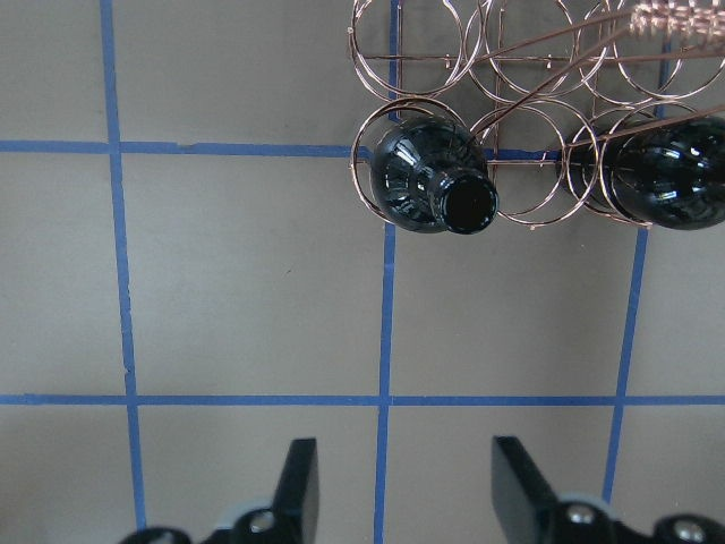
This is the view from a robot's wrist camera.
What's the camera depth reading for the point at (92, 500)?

52.4 centimetres from the camera.

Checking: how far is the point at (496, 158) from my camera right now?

That's 46.3 centimetres.

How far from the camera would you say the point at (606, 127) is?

Approximately 45.0 centimetres.

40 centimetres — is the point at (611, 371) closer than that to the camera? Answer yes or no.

no

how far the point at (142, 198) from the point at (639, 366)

The distance is about 49.4 centimetres.

